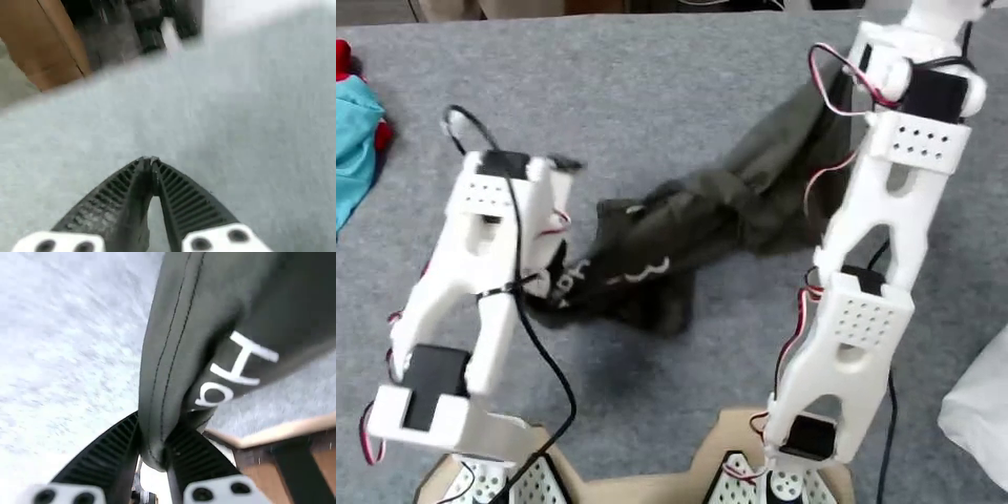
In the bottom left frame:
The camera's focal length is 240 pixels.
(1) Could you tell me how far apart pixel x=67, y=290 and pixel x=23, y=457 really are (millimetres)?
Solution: 197 millimetres or so.
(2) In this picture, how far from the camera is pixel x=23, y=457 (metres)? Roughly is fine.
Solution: It's 0.25 metres away.
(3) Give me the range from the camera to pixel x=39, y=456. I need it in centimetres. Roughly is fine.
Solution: I'd say 25 centimetres.
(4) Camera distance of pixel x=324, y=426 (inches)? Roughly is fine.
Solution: Somewhere near 10 inches.
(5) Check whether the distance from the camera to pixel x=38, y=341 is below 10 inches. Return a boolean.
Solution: True
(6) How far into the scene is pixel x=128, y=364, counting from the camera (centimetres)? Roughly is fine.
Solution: It's about 18 centimetres away.
